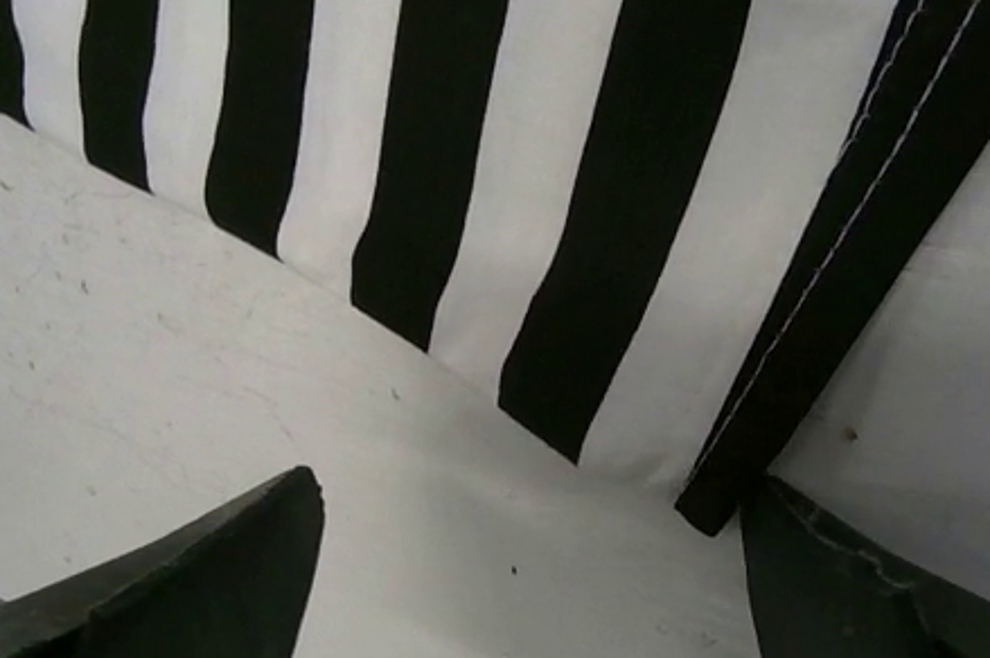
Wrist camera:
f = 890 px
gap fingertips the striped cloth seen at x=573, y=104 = 64 mm
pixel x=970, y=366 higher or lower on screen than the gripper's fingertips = higher
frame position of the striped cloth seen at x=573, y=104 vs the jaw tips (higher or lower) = higher
